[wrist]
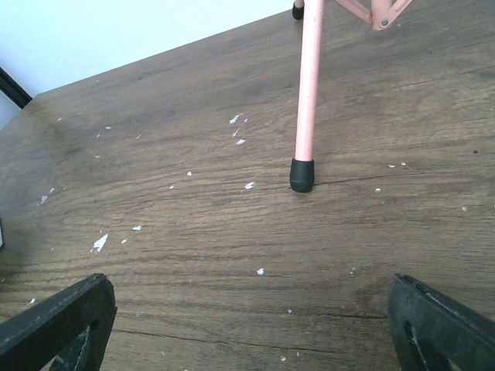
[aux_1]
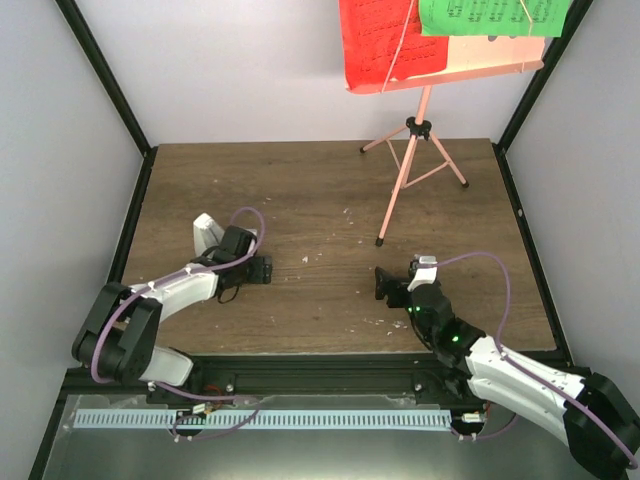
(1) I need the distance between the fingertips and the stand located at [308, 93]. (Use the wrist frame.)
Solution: 6.4 inches.
